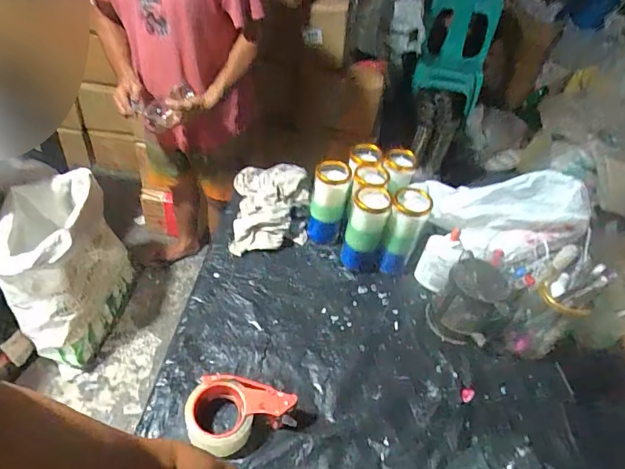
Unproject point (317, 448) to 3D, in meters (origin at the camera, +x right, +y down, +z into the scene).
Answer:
(0.006, 0.326, 0.636)

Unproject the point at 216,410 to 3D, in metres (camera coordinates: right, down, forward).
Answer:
(-0.154, 0.280, 0.649)

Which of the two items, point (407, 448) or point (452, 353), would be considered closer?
point (407, 448)

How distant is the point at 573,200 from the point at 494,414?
43.8 centimetres

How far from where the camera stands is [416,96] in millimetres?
2510

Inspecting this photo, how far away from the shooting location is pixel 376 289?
2.913 feet

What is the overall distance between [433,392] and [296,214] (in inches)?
18.13

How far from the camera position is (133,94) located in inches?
48.12

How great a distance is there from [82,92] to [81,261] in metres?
1.254

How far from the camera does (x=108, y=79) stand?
5.849 feet

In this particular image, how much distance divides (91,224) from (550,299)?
135.9 centimetres

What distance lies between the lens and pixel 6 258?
1041mm

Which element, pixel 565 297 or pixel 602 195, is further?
pixel 602 195

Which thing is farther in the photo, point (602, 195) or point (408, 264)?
point (602, 195)

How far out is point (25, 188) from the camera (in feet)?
4.232

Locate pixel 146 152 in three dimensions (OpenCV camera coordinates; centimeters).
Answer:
(-70.0, -34.4, 169.9)

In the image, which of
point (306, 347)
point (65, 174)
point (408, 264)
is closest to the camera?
point (306, 347)

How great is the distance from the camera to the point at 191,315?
774mm

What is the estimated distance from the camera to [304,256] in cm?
93.0

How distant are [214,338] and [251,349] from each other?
0.070 meters

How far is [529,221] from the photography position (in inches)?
34.53

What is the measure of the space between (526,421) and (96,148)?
248.2cm

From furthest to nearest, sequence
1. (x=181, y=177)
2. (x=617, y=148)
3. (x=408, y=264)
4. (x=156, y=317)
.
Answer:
(x=617, y=148), (x=156, y=317), (x=181, y=177), (x=408, y=264)
